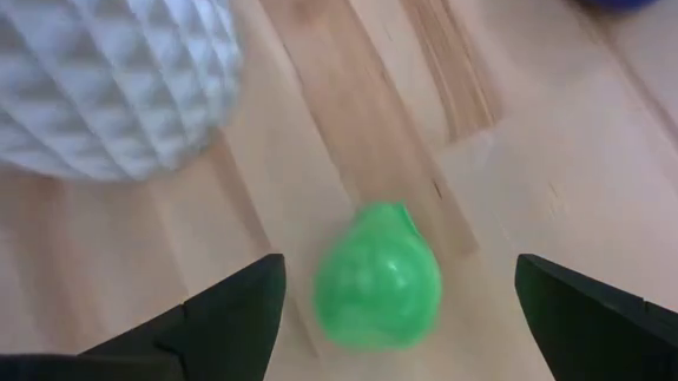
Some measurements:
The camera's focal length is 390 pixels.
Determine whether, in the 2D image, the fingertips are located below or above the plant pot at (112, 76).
Below.

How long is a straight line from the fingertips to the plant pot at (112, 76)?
11.6 cm.

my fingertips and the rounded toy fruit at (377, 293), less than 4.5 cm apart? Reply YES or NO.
YES.

